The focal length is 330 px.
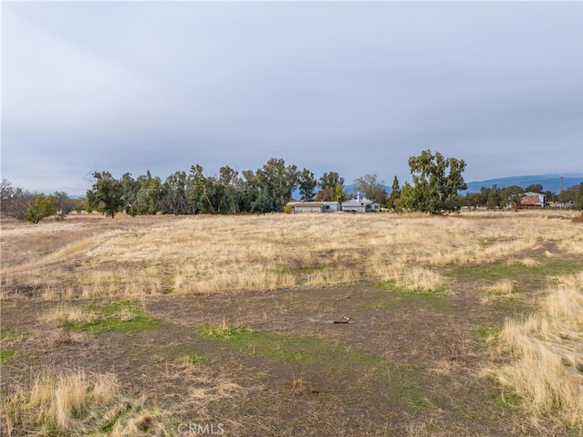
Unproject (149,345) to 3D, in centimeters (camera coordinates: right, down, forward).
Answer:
(-271, 242, 635)

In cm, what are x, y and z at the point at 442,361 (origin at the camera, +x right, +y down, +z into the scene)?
(245, 232, 539)

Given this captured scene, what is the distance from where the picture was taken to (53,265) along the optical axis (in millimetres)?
15320

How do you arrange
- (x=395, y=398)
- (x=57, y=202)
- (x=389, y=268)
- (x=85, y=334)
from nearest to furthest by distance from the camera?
(x=395, y=398)
(x=85, y=334)
(x=389, y=268)
(x=57, y=202)

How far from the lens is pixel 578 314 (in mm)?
7251

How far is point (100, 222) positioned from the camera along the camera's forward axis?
5098 centimetres

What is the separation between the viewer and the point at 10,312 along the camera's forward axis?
8.70m

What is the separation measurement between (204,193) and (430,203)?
48.0m

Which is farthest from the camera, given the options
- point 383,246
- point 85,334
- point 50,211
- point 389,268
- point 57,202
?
point 57,202

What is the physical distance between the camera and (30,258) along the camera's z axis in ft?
63.5

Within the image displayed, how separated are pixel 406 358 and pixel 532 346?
2.06 meters

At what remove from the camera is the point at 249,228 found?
33.0m

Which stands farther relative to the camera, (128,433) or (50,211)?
(50,211)

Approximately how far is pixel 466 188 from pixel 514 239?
34.3m

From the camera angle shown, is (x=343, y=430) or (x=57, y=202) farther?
(x=57, y=202)

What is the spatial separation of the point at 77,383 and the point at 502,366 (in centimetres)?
619

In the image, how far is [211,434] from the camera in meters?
3.71

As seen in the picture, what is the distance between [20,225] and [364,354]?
5456 cm

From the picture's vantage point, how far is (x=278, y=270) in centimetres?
1413

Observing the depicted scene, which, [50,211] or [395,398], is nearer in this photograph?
[395,398]

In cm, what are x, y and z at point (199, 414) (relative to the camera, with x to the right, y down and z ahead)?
(-112, 239, 407)

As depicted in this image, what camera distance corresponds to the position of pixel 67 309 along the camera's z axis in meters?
8.50

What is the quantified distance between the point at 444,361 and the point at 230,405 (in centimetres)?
344
